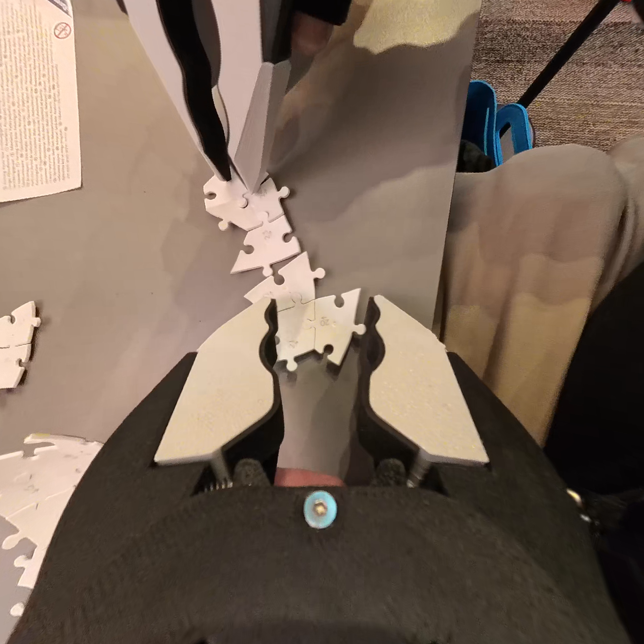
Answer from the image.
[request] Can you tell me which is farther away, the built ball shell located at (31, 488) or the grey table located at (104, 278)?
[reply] The grey table
